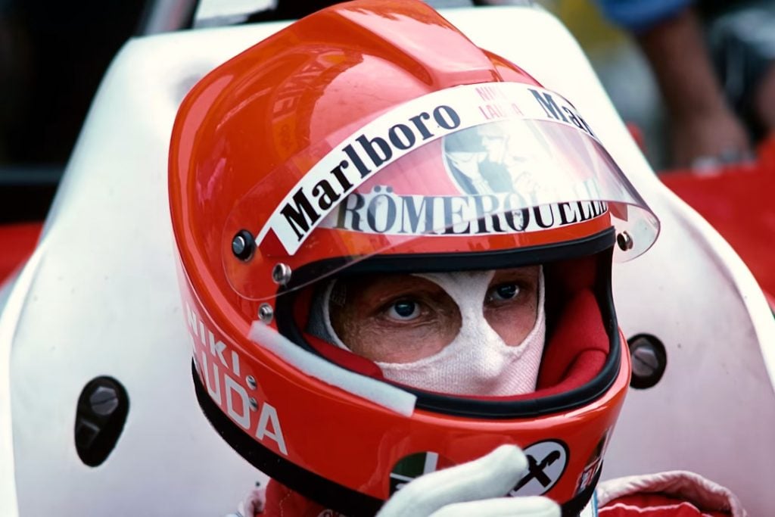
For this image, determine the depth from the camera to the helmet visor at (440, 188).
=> About 45.5 in.
